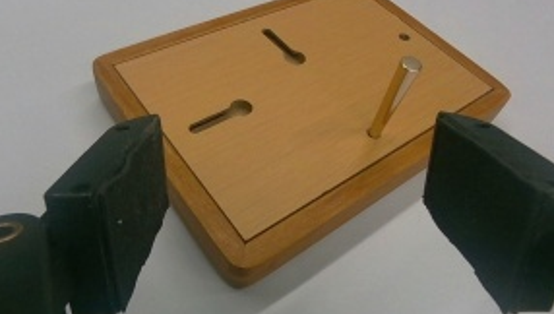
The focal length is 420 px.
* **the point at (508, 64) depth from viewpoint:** 10.9 inches.
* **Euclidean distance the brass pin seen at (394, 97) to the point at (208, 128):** 3.0 inches.
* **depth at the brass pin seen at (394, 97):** 6.5 inches.
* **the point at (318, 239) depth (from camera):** 6.6 inches.
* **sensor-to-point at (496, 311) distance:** 6.4 inches.
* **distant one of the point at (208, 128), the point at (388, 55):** The point at (388, 55).
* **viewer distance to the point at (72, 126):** 7.5 inches.
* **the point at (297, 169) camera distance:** 6.6 inches.
